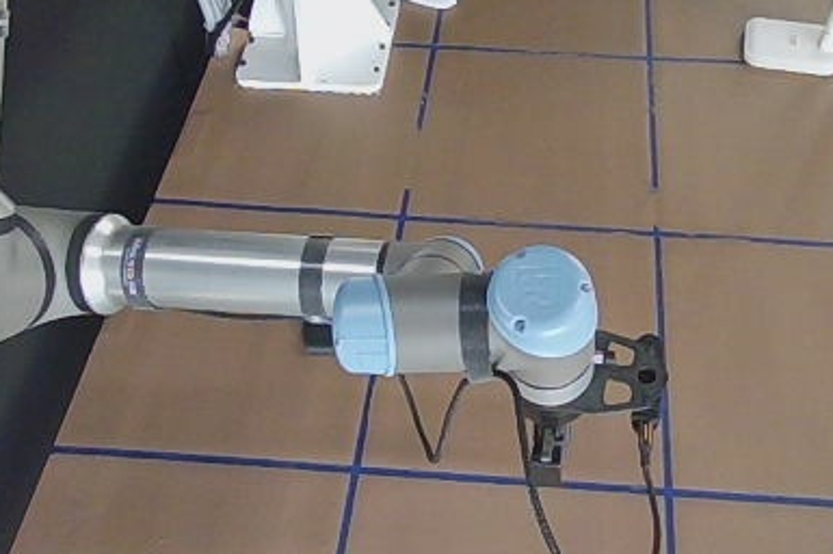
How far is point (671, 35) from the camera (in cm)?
149.9
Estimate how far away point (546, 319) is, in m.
0.544
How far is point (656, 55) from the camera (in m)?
1.467
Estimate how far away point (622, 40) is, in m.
1.500
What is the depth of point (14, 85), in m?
0.617
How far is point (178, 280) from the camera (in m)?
0.715
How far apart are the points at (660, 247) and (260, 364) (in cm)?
61.0
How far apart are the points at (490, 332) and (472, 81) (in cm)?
93.4
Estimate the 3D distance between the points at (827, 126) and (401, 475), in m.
0.913
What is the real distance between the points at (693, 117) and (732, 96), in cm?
9.4
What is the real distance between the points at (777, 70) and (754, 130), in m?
0.163
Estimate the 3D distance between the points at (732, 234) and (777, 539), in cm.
45.8
